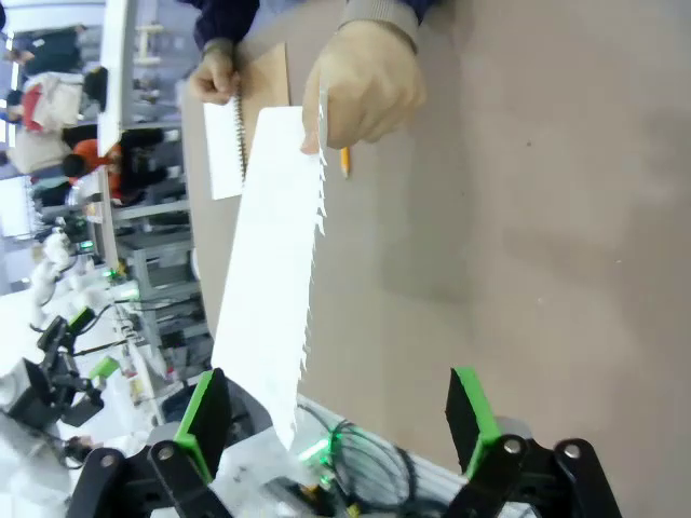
Am I right that the paper seen at <275, 282> is closer to the camera than the surface at <324, 43>, or not? Format: JSON
Answer:
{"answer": true}
Of the surface at <124, 339> and the surface at <665, 431>, which one is farther from the camera? Format: JSON
Answer:
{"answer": "surface at <124, 339>"}
distance camera the surface at <597, 183>
In mm, please. Format: JSON
Answer:
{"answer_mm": 248}
What is the distance between the camera and the surface at <663, 411> (mm)? Format: JSON
Answer:
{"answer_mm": 226}
I want to know how far the surface at <411, 124> is from the camera. In mm, please. Format: JSON
Answer:
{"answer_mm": 365}
